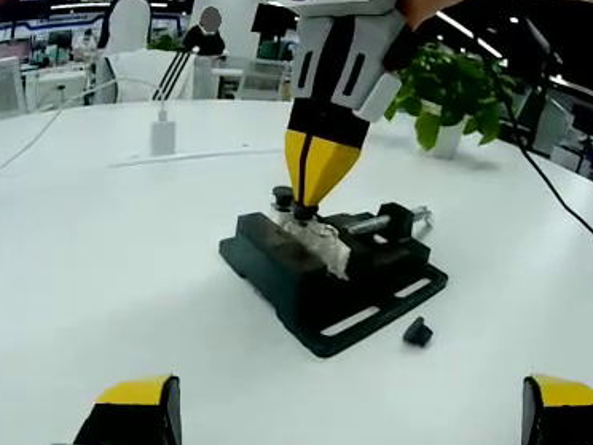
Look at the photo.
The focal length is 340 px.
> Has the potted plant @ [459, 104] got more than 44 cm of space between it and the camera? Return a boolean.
True
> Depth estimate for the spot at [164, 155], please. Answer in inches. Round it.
Roughly 19 in
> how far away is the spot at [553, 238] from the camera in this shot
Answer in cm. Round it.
Roughly 43 cm
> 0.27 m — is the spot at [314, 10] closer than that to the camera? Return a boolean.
True
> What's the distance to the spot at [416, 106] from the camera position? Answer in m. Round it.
Roughly 0.73 m
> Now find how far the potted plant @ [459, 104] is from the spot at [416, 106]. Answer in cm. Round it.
Roughly 10 cm
